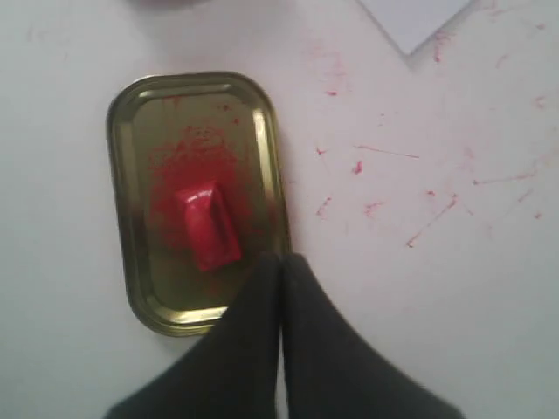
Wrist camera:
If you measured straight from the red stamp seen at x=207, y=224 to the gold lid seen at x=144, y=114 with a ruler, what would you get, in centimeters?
7
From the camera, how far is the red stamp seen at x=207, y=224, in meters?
0.21
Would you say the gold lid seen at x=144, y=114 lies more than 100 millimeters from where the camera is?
Yes
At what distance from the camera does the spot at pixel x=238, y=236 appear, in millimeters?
230
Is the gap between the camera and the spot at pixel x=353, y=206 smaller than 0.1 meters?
No
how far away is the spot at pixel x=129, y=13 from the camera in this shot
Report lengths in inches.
9
